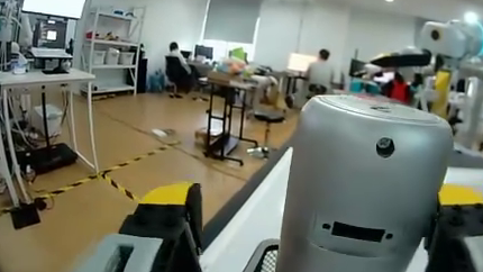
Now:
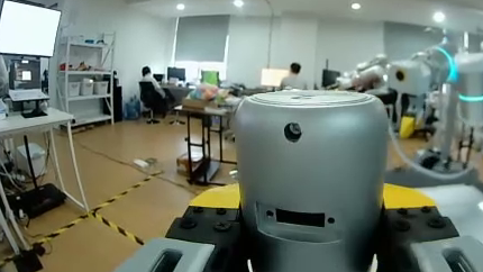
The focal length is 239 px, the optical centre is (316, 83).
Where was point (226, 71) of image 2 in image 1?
[254, 53]
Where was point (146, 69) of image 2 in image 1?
[174, 44]
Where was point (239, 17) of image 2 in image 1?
[272, 0]
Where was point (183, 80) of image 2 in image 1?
[210, 58]
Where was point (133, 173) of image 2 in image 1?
[149, 141]
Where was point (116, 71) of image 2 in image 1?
[143, 44]
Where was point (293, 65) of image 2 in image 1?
[322, 52]
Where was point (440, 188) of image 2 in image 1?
[466, 171]
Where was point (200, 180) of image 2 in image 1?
[217, 154]
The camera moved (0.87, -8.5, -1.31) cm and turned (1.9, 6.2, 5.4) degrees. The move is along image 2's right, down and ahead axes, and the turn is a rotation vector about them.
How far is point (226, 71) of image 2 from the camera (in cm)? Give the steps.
Same point in image 1: (254, 53)
Lens distortion: too large to triangulate
Depth ≈ 459.1 cm
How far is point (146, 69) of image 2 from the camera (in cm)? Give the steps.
Same point in image 1: (174, 44)
Lens distortion: too large to triangulate
Depth ≈ 408.1 cm
